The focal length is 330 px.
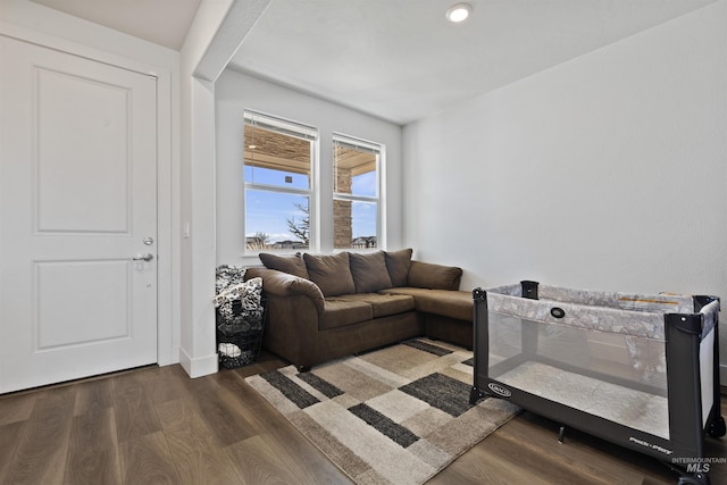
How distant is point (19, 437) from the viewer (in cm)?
164

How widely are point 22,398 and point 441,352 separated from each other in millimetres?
2962

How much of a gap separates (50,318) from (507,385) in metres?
2.97

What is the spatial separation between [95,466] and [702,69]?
425 centimetres

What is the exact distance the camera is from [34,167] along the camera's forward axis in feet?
7.15

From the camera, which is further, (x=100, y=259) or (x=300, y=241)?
(x=300, y=241)

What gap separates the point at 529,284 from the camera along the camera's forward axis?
227cm

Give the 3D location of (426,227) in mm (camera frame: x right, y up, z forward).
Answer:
(831, 195, 4309)

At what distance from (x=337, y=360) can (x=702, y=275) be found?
2.73 m

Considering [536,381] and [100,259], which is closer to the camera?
[536,381]

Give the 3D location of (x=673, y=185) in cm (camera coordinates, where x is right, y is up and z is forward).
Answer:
(228, 42, 241)

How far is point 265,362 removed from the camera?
8.86 ft

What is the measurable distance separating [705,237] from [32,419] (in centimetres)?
435

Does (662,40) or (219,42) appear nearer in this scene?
(219,42)

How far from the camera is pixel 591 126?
2.83 metres

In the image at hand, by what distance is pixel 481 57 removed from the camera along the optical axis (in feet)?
9.48

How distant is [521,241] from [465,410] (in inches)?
79.6

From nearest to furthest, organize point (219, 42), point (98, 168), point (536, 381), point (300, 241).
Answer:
point (536, 381) < point (219, 42) < point (98, 168) < point (300, 241)

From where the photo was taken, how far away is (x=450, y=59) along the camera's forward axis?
292cm

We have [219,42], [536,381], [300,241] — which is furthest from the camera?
[300,241]

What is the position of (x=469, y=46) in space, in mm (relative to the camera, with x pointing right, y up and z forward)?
(880, 1628, 2709)

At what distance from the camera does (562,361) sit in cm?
165

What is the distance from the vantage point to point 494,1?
2.21 metres
